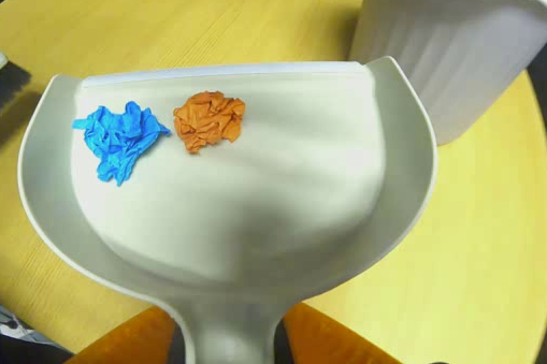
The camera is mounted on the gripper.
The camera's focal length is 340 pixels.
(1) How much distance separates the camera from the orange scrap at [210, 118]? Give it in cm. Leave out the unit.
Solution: 18.3
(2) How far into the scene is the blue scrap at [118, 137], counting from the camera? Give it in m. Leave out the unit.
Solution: 0.183
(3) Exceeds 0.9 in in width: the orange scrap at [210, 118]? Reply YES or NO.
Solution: YES
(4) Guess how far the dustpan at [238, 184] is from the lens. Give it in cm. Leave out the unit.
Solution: 17.1
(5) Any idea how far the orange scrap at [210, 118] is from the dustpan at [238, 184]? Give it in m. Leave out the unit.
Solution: 0.043
